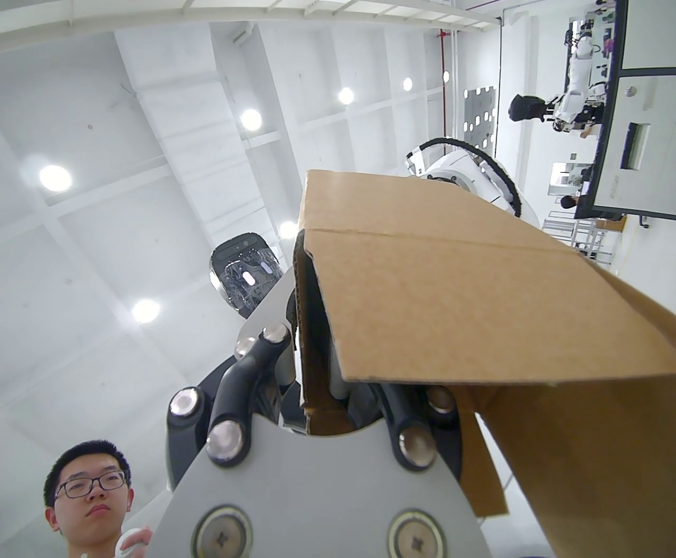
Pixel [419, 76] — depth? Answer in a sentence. In camera coordinates, pixel [419, 76] has a depth of 16.7 feet.
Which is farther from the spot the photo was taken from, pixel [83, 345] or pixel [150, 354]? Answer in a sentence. Of pixel [83, 345] and pixel [150, 354], the one farther from the camera is pixel [150, 354].
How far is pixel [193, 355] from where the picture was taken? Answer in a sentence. The distance between the lens and pixel [193, 355] is 11.4 feet.
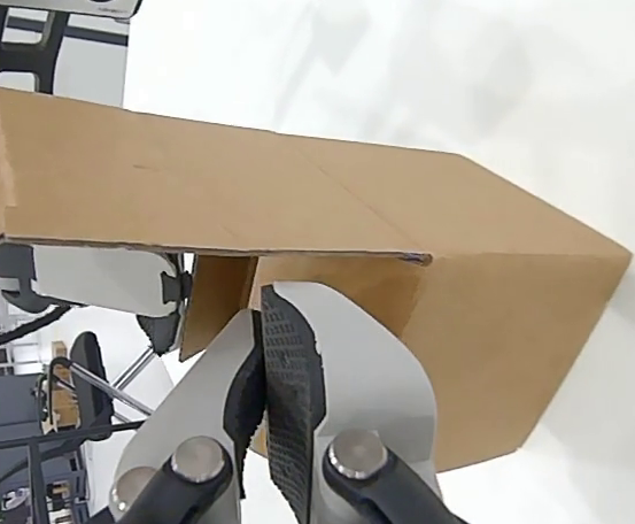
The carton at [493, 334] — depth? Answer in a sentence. In camera coordinates, the carton at [493, 334] has a depth of 0.5 feet.
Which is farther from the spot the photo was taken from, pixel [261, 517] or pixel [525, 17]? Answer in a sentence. Of pixel [261, 517] and pixel [525, 17], the one farther from the camera is pixel [261, 517].
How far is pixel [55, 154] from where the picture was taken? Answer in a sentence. The distance between the lens and pixel [55, 154] is 0.4 feet.
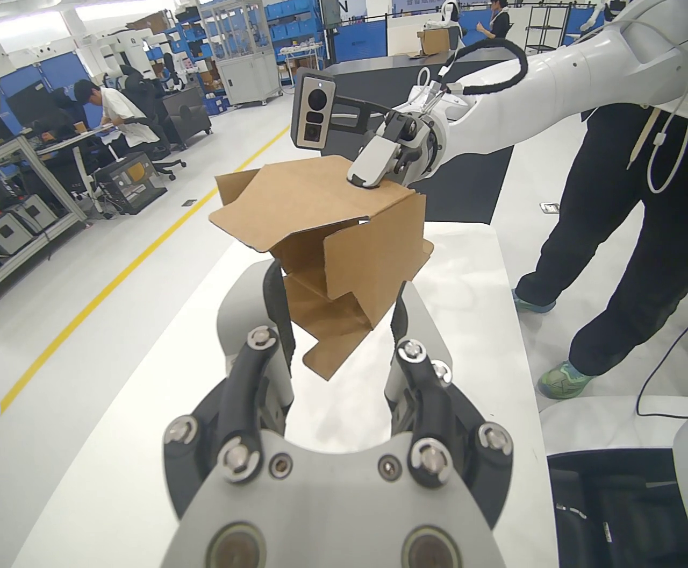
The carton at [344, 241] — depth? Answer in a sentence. In camera coordinates, the carton at [344, 241] has a depth of 0.5 feet.
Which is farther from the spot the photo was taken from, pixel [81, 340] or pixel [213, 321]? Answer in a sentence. Of pixel [81, 340] and pixel [213, 321], the one farther from the camera is pixel [81, 340].
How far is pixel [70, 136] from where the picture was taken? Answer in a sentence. The distance between the lens and pixel [70, 136] is 6.8 feet.
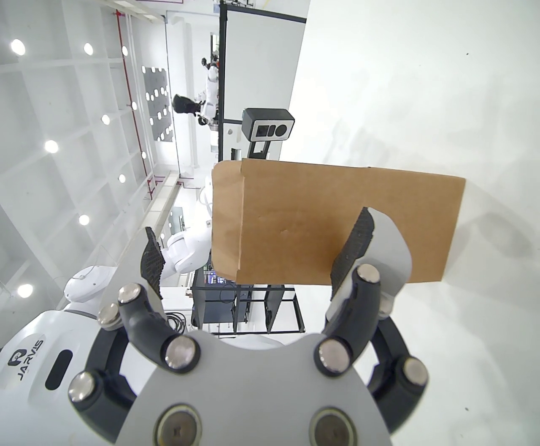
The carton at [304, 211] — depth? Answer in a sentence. In camera coordinates, the carton at [304, 211] has a depth of 0.4 feet.
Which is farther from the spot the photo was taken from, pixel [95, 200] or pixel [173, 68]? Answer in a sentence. Of pixel [95, 200] and pixel [173, 68], the one farther from the camera is pixel [173, 68].
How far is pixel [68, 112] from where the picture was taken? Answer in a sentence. The distance between the lens and pixel [68, 112] is 11.3 feet.
